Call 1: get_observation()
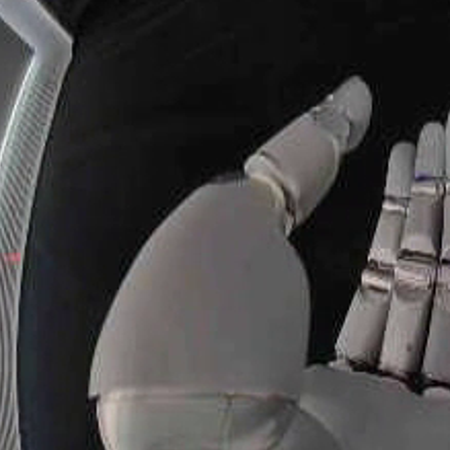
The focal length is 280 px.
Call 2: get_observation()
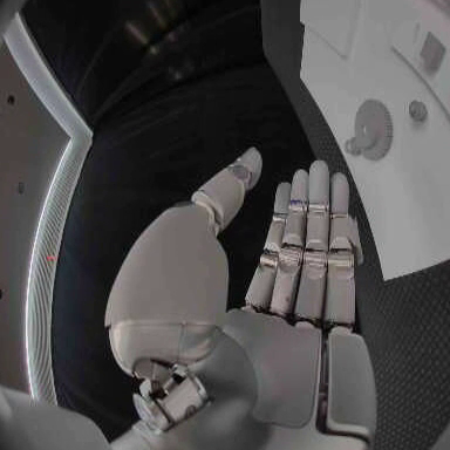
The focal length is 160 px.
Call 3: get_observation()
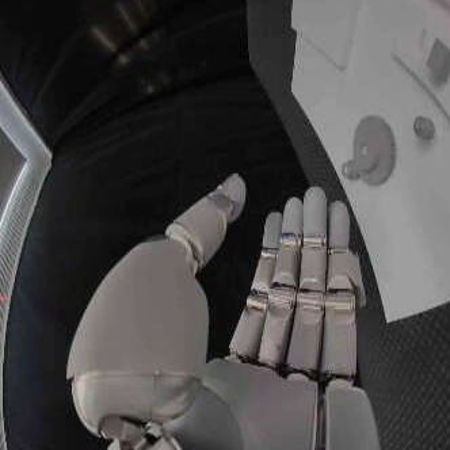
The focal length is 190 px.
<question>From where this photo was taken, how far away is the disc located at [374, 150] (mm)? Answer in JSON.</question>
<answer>{"estimate_mm": 147}</answer>
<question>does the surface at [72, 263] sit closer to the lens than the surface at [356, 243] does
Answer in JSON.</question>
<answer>{"estimate": false}</answer>
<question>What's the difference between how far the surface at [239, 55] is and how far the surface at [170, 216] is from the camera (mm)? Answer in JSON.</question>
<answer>{"estimate_mm": 281}</answer>
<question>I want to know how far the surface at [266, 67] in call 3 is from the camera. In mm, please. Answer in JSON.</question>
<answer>{"estimate_mm": 454}</answer>
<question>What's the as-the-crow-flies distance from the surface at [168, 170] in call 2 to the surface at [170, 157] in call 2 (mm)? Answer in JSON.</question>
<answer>{"estimate_mm": 75}</answer>
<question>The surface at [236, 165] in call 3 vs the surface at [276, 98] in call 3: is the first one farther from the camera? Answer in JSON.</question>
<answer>{"estimate": true}</answer>
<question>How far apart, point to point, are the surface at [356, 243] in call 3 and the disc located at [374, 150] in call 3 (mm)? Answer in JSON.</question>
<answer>{"estimate_mm": 115}</answer>
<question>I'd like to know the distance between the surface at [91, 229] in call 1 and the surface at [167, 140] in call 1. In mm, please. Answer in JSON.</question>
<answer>{"estimate_mm": 432}</answer>
